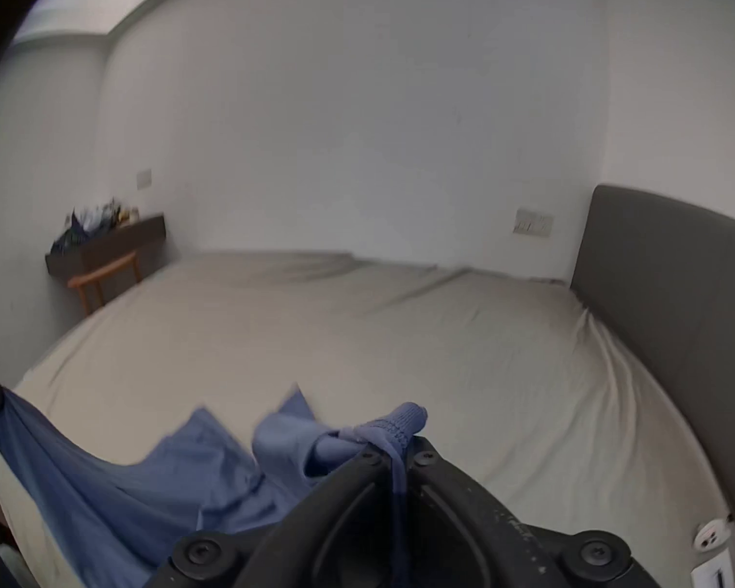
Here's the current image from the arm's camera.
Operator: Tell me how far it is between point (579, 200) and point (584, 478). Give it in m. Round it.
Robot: 1.15 m.
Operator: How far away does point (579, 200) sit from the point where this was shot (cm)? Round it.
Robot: 95 cm.
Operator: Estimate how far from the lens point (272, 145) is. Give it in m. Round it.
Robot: 1.15 m.
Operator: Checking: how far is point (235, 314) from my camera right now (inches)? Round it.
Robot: 32 in.
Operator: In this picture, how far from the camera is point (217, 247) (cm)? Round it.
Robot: 143 cm.
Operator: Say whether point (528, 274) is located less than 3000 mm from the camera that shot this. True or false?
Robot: True.
